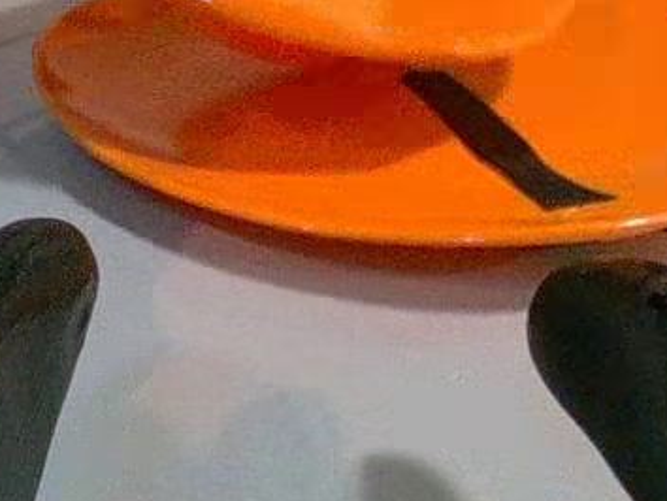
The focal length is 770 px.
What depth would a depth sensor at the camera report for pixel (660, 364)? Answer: 8.3 centimeters.
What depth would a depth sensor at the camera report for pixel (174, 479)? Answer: 12.8 centimeters.
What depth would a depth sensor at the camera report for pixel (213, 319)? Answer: 15.8 centimeters.
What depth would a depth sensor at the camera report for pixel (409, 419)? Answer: 13.8 centimeters.
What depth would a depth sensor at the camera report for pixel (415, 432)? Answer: 13.5 centimeters.
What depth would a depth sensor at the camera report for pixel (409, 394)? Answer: 14.2 centimeters.
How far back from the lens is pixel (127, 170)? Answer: 17.1 centimeters.
